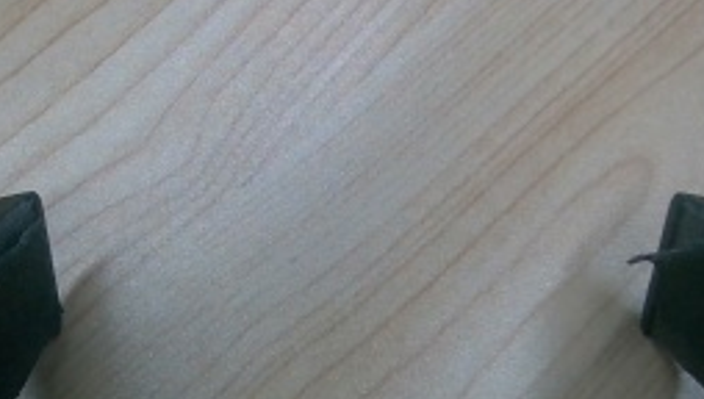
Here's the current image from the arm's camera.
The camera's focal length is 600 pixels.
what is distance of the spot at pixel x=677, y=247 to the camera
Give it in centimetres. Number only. 8.7
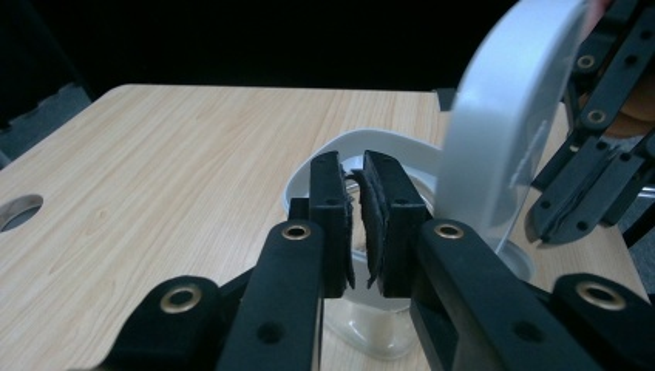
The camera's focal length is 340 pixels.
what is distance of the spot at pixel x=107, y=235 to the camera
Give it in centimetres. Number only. 29.1
